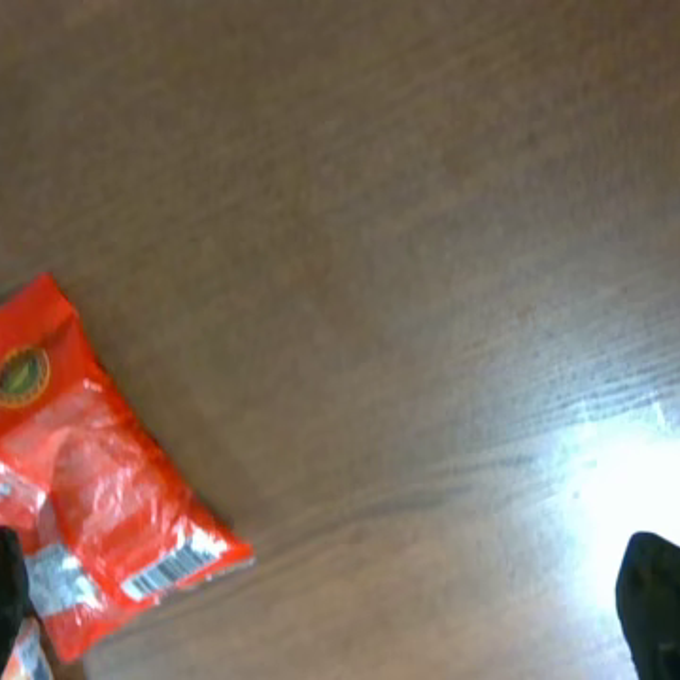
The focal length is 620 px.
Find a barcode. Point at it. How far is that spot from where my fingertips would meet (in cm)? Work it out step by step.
Where the fingertips would meet: at (318, 562), depth ≈ 9.5 cm
Barcode: at (176, 567), depth ≈ 28.5 cm
Ahead = object depth − fingertip depth = 28.5 − 9.5 = 19.0 cm
Right of the fingertips ≈ -6.6 cm
Down from the fingertips ≈ 7.3 cm
Distance = √(ahead² + right² + down²) = √(19.0² + (-6.6)² + 7.3²) = 21.4 cm
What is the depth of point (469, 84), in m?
0.27
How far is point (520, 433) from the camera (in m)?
0.31
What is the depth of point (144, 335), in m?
0.29
